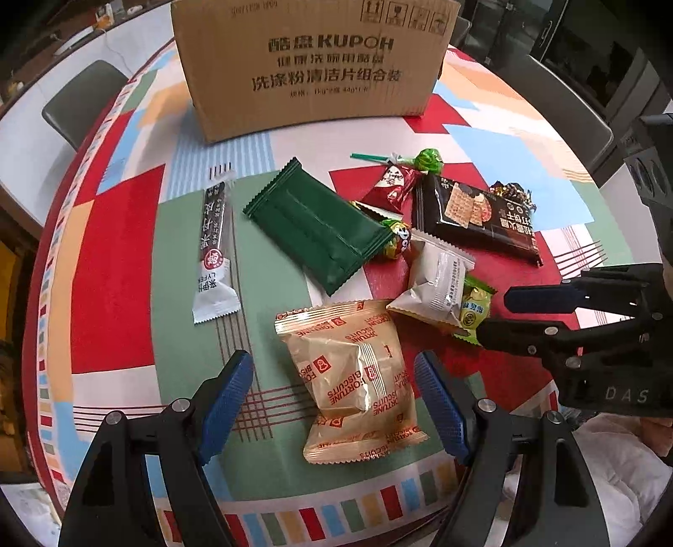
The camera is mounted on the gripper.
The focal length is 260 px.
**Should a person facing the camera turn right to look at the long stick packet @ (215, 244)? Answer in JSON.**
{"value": "yes"}

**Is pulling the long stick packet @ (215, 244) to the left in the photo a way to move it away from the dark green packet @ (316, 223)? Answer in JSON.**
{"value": "yes"}

